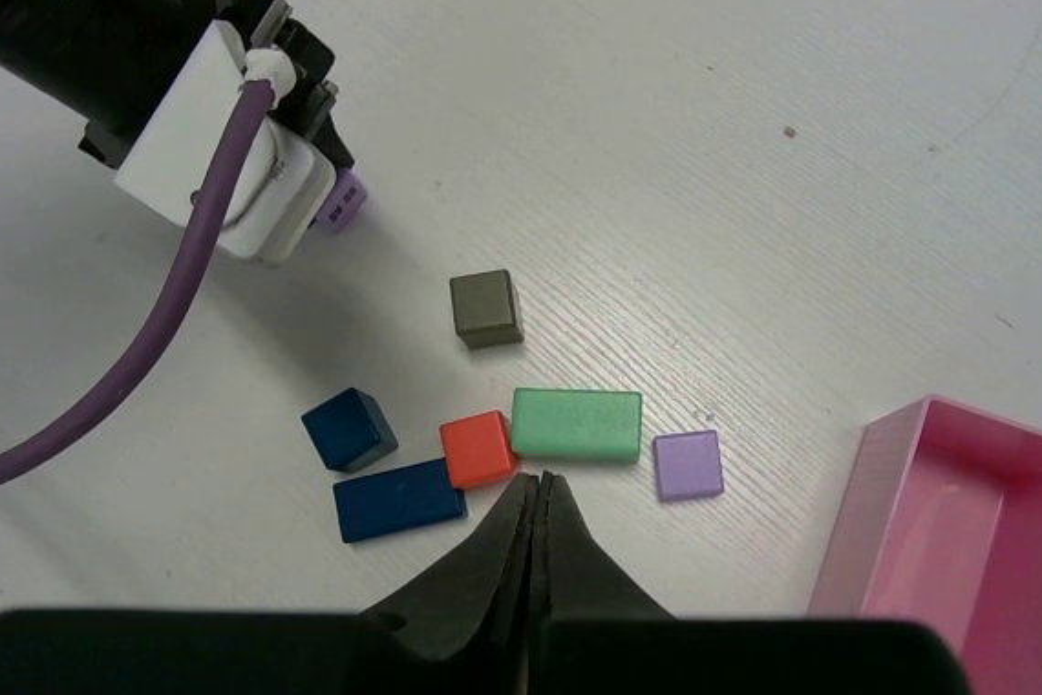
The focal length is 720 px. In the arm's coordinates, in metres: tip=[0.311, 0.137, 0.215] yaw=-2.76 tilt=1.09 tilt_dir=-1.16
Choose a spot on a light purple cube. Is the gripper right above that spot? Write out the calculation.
Light purple cube: at (690, 474)
Going straight down, the gripper lands at: (584, 530)
Error right in the image ≈ 0.050 m
Error up in the image ≈ 0.025 m
Image right, in the arm's axes = (cos(yaw), sin(yaw)) = (cos(-2.76), sin(-2.76)) = (-0.928, -0.372)
Image up, in the arm's axes = (-sin(yaw), cos(yaw)) = (0.372, -0.928)
Move = error right · image right + error up · image up = 0.050 · (-0.928, -0.372) + 0.025 · (0.372, -0.928) = (-0.037, -0.042) m
New position = tip + move = (0.311, 0.137) + (-0.037, -0.042) = (0.274, 0.095) m
Length of the move = √((-0.037)² + (-0.042)²) = 0.056 m
Lined up (within 0.02 m)? 0.056 ≥ 0.02, so no
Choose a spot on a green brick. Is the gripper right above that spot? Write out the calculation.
Green brick: at (580, 425)
Going straight down, the gripper lands at: (584, 530)
Error right in the image ≈ -0.001 m
Error up in the image ≈ 0.046 m
Image right, in the arm's axes = (cos(yaw), sin(yaw)) = (cos(-2.76), sin(-2.76)) = (-0.928, -0.372)
Image up, in the arm's axes = (-sin(yaw), cos(yaw)) = (0.372, -0.928)
Move = error right · image right + error up · image up = -0.001 · (-0.928, -0.372) + 0.046 · (0.372, -0.928) = (0.018, -0.042) m
New position = tip + move = (0.311, 0.137) + (0.018, -0.042) = (0.329, 0.095) m
Length of the move = √(0.018² + (-0.042)²) = 0.046 m
Lined up (within 0.02 m)? 0.046 ≥ 0.02, so no
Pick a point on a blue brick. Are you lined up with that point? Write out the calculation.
Blue brick: at (393, 502)
Going straight down, the gripper lands at: (584, 530)
Error right in the image ≈ -0.090 m
Error up in the image ≈ 0.011 m
Image right, in the arm's axes = (cos(yaw), sin(yaw)) = (cos(-2.76), sin(-2.76)) = (-0.928, -0.372)
Image up, in the arm's axes = (-sin(yaw), cos(yaw)) = (0.372, -0.928)
Move = error right · image right + error up · image up = -0.090 · (-0.928, -0.372) + 0.011 · (0.372, -0.928) = (0.088, 0.023) m
New position = tip + move = (0.311, 0.137) + (0.088, 0.023) = (0.399, 0.160) m
Length of the move = √(0.088² + 0.023²) = 0.091 m
Lined up (within 0.02 m)? 0.091 ≥ 0.02, so no
